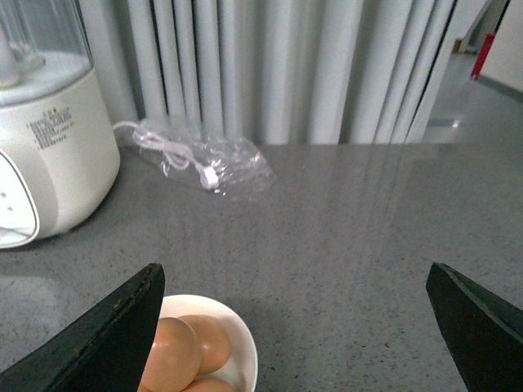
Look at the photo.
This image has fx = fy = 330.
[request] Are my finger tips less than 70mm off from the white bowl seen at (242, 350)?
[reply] Nope.
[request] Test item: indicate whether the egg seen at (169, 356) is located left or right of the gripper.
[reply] Left.
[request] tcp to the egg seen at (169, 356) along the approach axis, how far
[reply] 47mm.
